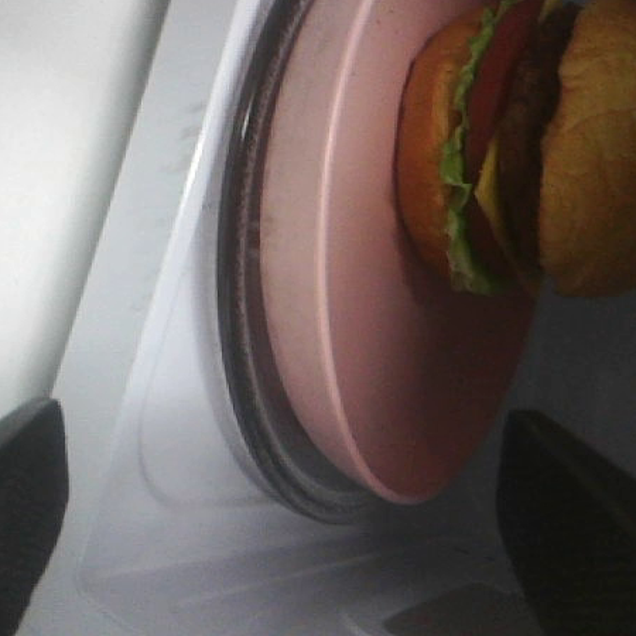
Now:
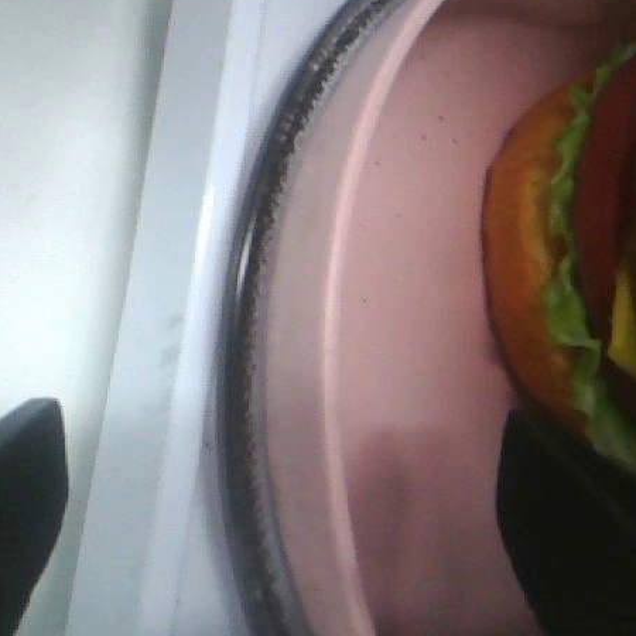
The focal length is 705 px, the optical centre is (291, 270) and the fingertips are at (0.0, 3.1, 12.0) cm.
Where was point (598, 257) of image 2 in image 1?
[481, 128]
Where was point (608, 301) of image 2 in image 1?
[480, 160]
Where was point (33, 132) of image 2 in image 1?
out of view
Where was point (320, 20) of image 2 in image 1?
out of view
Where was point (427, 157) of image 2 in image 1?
[377, 38]
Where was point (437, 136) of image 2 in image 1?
[386, 25]
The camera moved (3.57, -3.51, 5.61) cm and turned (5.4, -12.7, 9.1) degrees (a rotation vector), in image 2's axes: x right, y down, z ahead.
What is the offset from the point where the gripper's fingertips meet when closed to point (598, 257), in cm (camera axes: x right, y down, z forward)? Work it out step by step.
Same point in image 1: (481, 128)
Lens distortion: small
Corrected for the turn = (481, 128) rotated by (-5.4, 12.7, -9.1) degrees = (634, 144)
Parallax in y = 144 - 257 = -113 px
Pixels from centre = 144 - 270 = -126 px
Depth = (focal length * move down - pixels from centre * move ahead) / parallax = (705 * (-3.51) - (-126) * 5.61) / (-113) = (-2474.55 - (-706.86)) / (-113) = -1767.69 / (-113) = 15.6 cm
Right of the camera = (x - centre x) * depth / focal length = (598 - 291) * 15.6 / 705 = 6.8 cm
Down from the camera = (y - centre y) * depth / focal length = (257 - 270) * 15.6 / 705 = -0.3 cm
From the fingertips = (right, down, depth) - fingertips = (6.8, -0.3, 15.6) - (0.0, 3.1, 12.0) = (6.8, -3.4, 3.6) cm
Between the fingers? no
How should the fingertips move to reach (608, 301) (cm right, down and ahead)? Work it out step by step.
Same point in image 1: (480, 160)
Lens distortion: small
Corrected for the turn = (480, 160) rotated by (-5.4, 12.7, -9.1) degrees = (640, 177)
Parallax in y = 177 - 301 = -124 px
Pixels from centre = 177 - 270 = -93 px
Depth = (focal length * move down - pixels from centre * move ahead) / parallax = (705 * (-3.51) - (-93) * 5.61) / (-124) = (-2474.55 - (-521.73)) / (-124) = -1952.82 / (-124) = 15.7 cm
Right of the camera = (x - centre x) * depth / focal length = (608 - 291) * 15.7 / 705 = 7.1 cm
Down from the camera = (y - centre y) * depth / focal length = (301 - 270) * 15.7 / 705 = 0.7 cm
From the fingertips = (right, down, depth) - fingertips = (7.1, 0.7, 15.7) - (0.0, 3.1, 12.0) = (7.1, -2.4, 3.7) cm
Between the fingers? no
